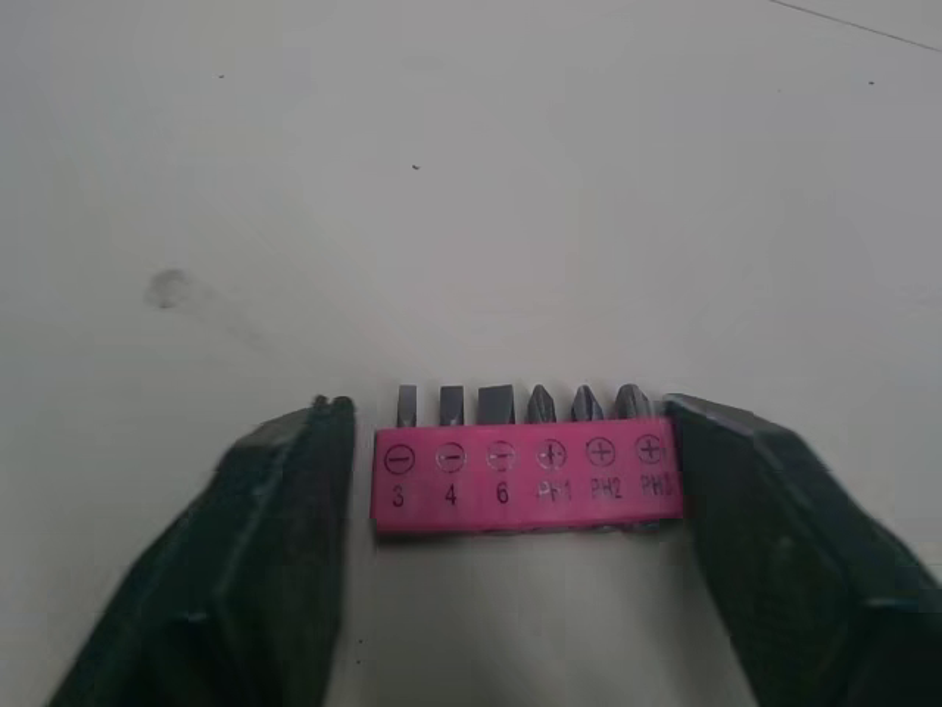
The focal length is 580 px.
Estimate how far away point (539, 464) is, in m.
0.089
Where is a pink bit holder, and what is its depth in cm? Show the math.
Position in the image: (529, 477)
Edges: (373, 483), (677, 470)
Size in pixels = sqrt((677 - 373)^2 + (483 - 470)^2) = 304 px
True size: about 4.7 cm
Distance from the camera = focal length * true size / size in pixels = 580 * 4.7 / 304 = 9.0 cm
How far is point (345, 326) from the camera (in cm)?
10.8
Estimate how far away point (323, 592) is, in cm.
7.4
